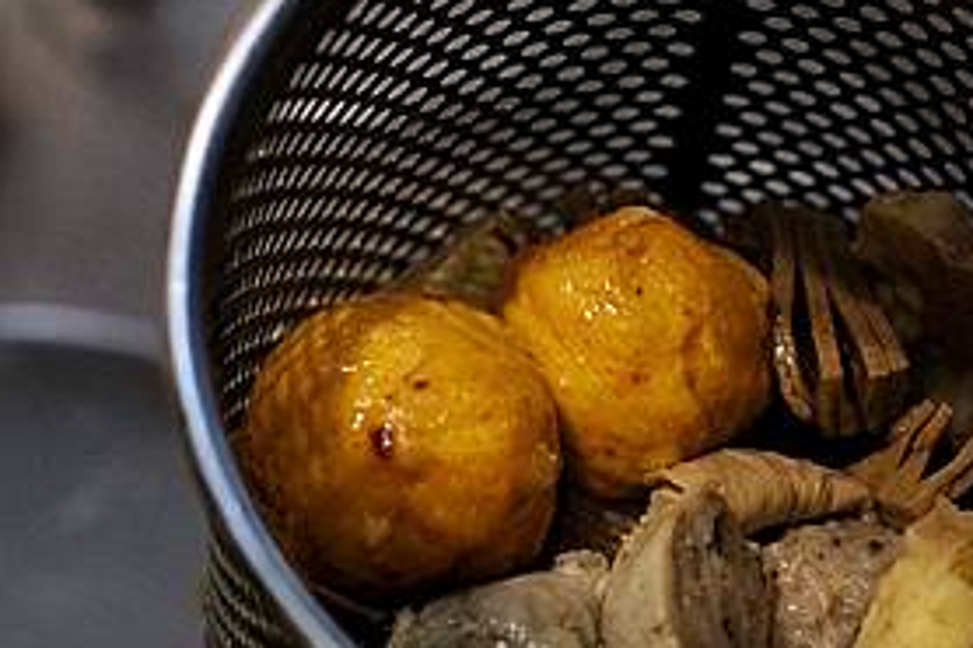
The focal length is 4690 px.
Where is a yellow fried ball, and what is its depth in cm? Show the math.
Location: (404, 446)
Endpoints: (253, 390), (551, 499)
Span in pixels = √((551 − 253)² + (499 − 390)²) = 317 px
Physical span ≈ 3.9 cm
Depth = focal length × physical span ÷ span in pixels = 4690 × 3.9 ÷ 317 = 57.7 cm
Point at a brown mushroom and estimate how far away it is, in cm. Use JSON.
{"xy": [950, 295], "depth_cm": 61.8}
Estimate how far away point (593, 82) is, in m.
0.64
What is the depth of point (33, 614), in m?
0.76
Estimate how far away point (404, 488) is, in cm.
56.6
